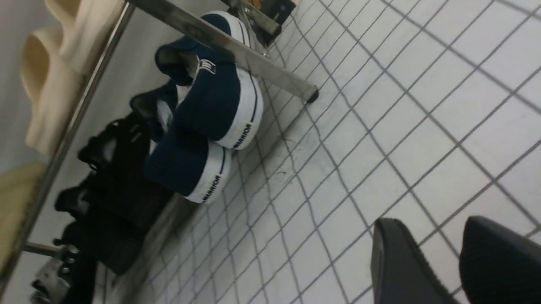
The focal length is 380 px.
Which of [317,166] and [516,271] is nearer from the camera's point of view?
[516,271]

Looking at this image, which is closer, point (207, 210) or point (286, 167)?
point (286, 167)

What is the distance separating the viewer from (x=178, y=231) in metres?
0.647

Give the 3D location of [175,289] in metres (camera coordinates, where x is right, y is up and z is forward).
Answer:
(-0.144, -0.202, 0.578)

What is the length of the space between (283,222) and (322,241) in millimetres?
69

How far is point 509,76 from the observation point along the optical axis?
0.253 meters

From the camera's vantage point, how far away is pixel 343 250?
1.043 ft

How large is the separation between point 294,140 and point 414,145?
16.9cm

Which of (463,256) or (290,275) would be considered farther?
(290,275)

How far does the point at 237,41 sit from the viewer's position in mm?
394

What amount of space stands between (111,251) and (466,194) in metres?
0.551

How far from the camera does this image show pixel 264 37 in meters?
0.617

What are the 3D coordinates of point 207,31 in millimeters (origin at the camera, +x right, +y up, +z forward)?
(-62, 122, 377)

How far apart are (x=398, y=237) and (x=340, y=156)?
0.866 feet

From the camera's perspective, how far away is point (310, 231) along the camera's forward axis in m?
0.364

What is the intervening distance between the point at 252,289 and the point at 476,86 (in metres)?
0.291

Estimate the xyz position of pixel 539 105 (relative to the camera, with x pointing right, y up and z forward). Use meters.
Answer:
(0.161, 0.030, 0.229)

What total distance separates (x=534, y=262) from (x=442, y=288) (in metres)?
0.029

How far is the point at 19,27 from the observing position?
0.743 metres

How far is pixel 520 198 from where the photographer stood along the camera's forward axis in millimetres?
219

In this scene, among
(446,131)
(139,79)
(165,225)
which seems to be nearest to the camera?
(446,131)

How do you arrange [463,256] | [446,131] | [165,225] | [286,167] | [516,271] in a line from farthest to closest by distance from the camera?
[165,225] → [286,167] → [446,131] → [463,256] → [516,271]

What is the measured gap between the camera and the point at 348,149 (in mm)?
358
